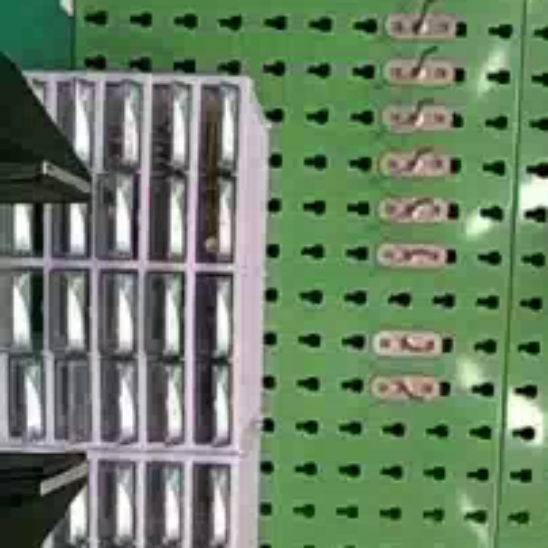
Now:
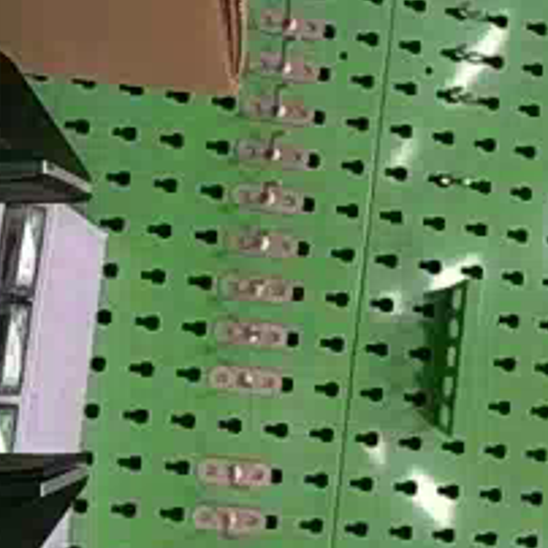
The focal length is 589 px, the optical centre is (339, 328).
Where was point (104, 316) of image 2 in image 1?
[274, 204]
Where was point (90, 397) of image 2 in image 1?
[269, 283]
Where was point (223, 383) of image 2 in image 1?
[391, 260]
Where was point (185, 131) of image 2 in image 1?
[333, 14]
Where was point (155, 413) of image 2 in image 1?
[329, 293]
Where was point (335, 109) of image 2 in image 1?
out of view
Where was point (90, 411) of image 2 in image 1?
[270, 294]
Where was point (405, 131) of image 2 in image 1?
out of view
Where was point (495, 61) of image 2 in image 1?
out of view
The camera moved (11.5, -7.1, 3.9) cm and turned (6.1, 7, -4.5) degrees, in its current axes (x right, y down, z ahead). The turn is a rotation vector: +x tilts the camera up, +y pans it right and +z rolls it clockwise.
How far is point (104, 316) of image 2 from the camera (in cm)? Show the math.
Match in image 1: (274, 204)
Lens distortion: small
Corrected for the turn = (274, 204) rotated by (-6.1, -7, 4.5) degrees = (209, 259)
Shift in x = 209 − 104 = 105 px
Pixels from centre = 209 − 339 = -130 px
Depth = (focal length × move right − pixels from centre × move ahead) / shift = (589 × 11.5 − (-130) × 3.9) / 105 = (6773.5 − (-507)) / 105 = 7280.5 / 105 = 69.3 cm
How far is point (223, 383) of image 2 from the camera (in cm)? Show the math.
Match in image 1: (391, 260)
Lens distortion: small
Corrected for the turn = (391, 260) rotated by (-6.1, -7, 4.5) degrees = (321, 325)
Shift in x = 321 − 223 = 98 px
Pixels from centre = 321 − 339 = -18 px
Depth = (focal length × move right − pixels from centre × move ahead) / shift = (589 × 11.5 − (-18) × 3.9) / 98 = (6773.5 − (-70.2)) / 98 = 6843.7 / 98 = 69.8 cm
